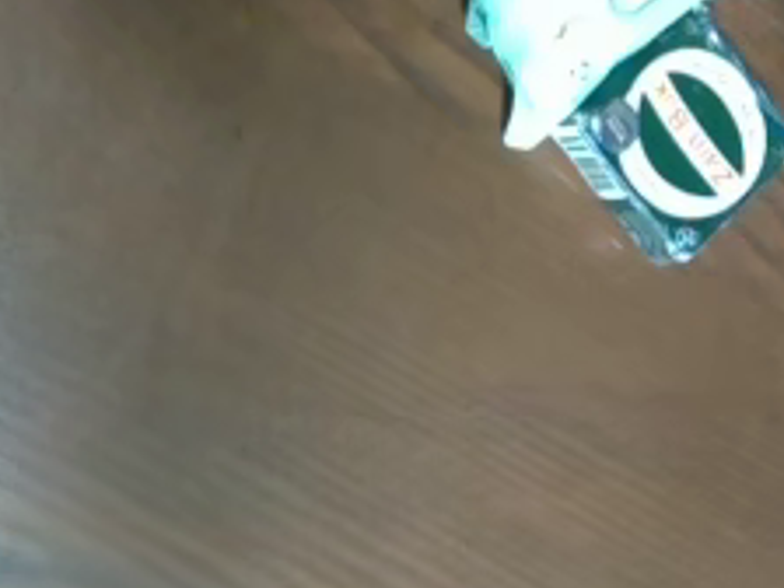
the teal packet near column 680, row 138 aperture needed: 6.7 cm
camera-to-teal packet near column 680, row 138 distance: 37.7 cm
